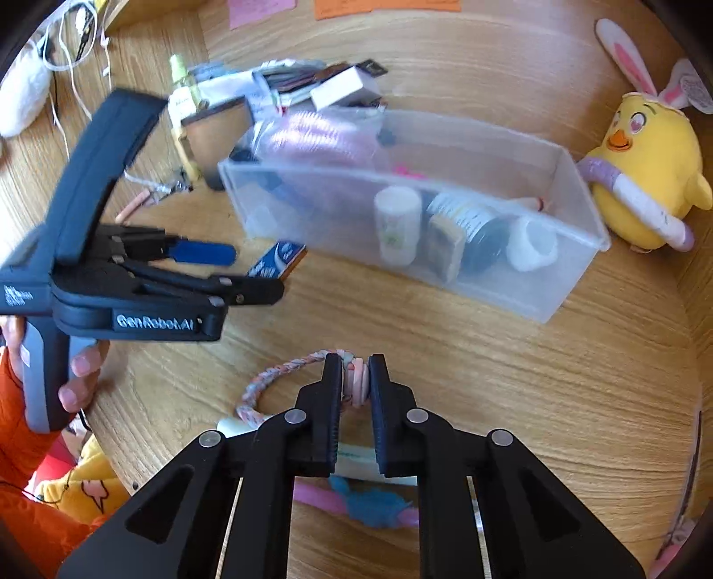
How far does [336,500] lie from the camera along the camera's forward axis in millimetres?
95

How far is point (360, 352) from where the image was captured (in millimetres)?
153

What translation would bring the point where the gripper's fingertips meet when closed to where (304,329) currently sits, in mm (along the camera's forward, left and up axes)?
(38, 30, 15)

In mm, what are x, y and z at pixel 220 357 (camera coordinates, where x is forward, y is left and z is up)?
(159, 83, -40)

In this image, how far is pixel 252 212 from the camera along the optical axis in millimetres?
208

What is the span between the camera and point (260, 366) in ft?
0.50

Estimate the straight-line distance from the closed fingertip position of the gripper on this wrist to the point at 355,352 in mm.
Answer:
25

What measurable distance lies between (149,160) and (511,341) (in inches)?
22.38

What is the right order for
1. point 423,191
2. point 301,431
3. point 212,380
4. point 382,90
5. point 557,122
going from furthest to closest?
point 382,90 → point 557,122 → point 212,380 → point 423,191 → point 301,431

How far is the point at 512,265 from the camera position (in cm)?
13.1

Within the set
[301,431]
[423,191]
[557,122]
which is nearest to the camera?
[301,431]

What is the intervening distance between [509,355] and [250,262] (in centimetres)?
20.1

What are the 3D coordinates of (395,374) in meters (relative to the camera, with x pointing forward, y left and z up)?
(0.142, -0.024, -0.042)

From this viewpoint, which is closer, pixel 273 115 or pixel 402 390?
pixel 402 390

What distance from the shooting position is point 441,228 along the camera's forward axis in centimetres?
13.8

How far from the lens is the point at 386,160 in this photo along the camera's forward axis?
0.14 m

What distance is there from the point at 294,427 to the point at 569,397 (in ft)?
0.49

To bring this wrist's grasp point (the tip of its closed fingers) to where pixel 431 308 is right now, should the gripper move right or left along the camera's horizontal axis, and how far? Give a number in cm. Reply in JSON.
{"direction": "right", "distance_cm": 4.9}

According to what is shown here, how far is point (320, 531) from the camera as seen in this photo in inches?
3.59

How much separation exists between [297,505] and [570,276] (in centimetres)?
17.9

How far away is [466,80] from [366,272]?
0.30 m

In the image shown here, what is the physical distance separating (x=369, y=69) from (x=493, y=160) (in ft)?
0.70

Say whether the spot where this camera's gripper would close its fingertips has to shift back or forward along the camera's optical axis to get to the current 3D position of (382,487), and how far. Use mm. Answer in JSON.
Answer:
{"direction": "back", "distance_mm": 27}

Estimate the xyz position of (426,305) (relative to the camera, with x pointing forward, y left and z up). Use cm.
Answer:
(16.9, -4.7, -0.6)

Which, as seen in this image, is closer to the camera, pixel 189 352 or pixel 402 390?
pixel 402 390

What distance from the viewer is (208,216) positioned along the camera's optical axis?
0.922 ft

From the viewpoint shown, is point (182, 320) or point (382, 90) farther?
point (382, 90)
